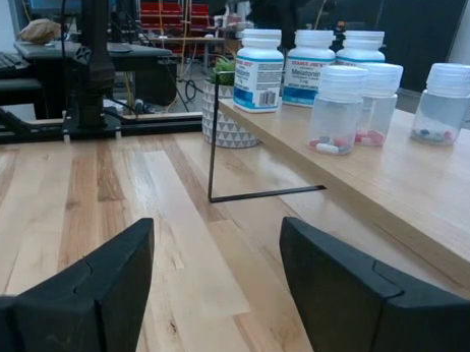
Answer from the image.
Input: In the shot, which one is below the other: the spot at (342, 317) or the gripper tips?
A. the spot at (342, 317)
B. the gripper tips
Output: A
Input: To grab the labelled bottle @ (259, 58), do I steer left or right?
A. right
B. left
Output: A
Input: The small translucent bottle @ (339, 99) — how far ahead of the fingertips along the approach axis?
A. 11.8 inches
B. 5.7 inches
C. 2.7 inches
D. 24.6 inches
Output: B
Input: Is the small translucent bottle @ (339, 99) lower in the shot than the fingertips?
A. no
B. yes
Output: A
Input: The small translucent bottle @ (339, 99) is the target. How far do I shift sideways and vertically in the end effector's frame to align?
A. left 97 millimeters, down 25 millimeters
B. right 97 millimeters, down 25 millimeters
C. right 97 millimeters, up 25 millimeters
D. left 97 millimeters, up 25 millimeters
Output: C
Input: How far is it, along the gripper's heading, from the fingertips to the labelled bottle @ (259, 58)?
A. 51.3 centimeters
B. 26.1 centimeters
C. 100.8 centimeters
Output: B
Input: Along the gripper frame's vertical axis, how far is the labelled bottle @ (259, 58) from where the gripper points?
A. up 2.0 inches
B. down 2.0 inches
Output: A
